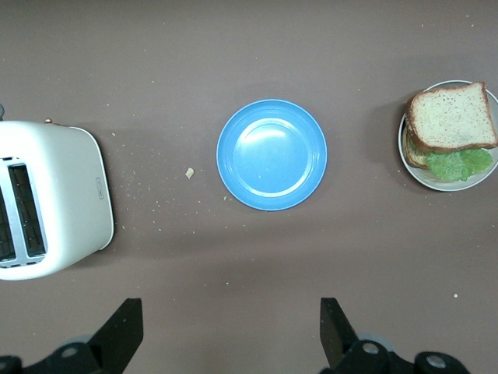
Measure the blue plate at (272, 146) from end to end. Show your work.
Real size ~ 19.9 cm
Opposite edges: (232, 194), (310, 115)
Size in the image = sqrt((310 - 232)**2 + (194 - 115)**2) = 111 px
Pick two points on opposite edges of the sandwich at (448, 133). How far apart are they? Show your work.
Real size ~ 16.6 cm
Opposite edges: (442, 87), (455, 180)
Size in the image = sqrt((455 - 442)**2 + (180 - 87)**2) = 94 px
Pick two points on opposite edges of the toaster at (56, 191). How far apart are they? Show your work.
Real size ~ 22.2 cm
Opposite edges: (56, 125), (56, 271)
Size in the image = 271 - 125 = 146 px
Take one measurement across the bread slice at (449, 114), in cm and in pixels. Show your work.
Real size ~ 11.0 cm
Opposite edges: (446, 87), (454, 150)
Size in the image = sqrt((454 - 446)**2 + (150 - 87)**2) = 64 px
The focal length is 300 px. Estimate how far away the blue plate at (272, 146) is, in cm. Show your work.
Depth = focal length * real size / size in the image = 300 * 19.9 / 111 = 53.8 cm
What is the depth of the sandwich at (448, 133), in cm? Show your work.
Depth = focal length * real size / size in the image = 300 * 16.6 / 94 = 53.0 cm
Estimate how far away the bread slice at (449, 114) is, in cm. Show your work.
Depth = focal length * real size / size in the image = 300 * 11.0 / 64 = 51.6 cm
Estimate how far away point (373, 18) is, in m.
0.541
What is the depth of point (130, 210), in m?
0.574
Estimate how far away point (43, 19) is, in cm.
53.7
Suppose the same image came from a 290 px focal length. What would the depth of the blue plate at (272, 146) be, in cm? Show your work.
Depth = focal length * real size / size in the image = 290 * 19.9 / 111 = 52.0 cm
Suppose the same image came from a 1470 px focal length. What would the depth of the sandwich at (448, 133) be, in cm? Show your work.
Depth = focal length * real size / size in the image = 1470 * 16.6 / 94 = 259.6 cm
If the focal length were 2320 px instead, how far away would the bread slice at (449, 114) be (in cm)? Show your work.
Depth = focal length * real size / size in the image = 2320 * 11.0 / 64 = 398.8 cm
